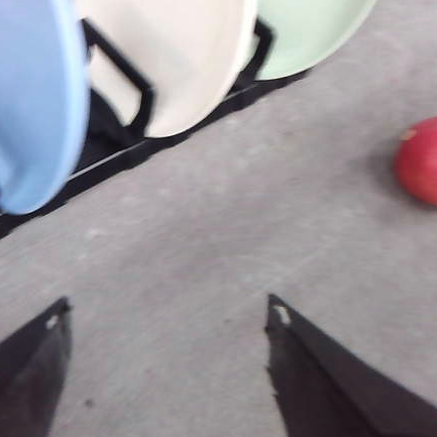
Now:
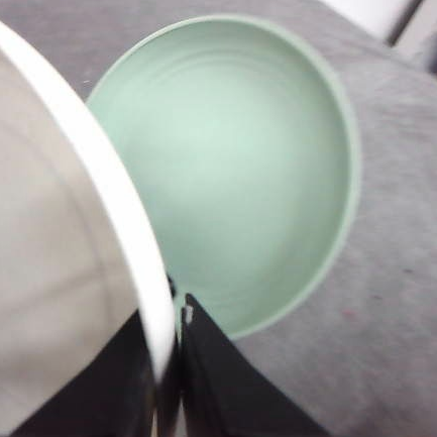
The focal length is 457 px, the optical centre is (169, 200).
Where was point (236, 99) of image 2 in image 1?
out of view
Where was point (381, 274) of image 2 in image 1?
[416, 56]
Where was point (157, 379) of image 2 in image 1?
on the gripper
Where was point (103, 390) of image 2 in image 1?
on the gripper
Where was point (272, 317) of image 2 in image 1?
[335, 44]
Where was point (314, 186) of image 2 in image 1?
out of view
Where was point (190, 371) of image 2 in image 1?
on the gripper
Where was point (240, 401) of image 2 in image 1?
on the gripper
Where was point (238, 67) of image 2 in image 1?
out of view
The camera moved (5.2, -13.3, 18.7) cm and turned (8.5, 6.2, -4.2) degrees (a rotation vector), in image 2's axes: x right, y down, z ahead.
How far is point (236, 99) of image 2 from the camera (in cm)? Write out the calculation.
Same point in image 1: out of view, so can't triangulate
Estimated depth ~ 30.0 cm
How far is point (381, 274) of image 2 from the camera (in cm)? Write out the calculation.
Same point in image 1: (416, 56)
Lens distortion: small
Corrected for the turn = (416, 56) rotated by (-8.5, -6.2, 4.2) degrees = (356, 148)
Shift in y = 148 - 274 = -126 px
Pixels from centre = 148 - 200 = -52 px
Depth = (focal length * move down - pixels from centre * move ahead) / shift = (457 * (-13.3) - (-52) * 18.7) / (-126) = (-6078.1 - (-972.4)) / (-126) = -5105.7 / (-126) = 40.5 cm
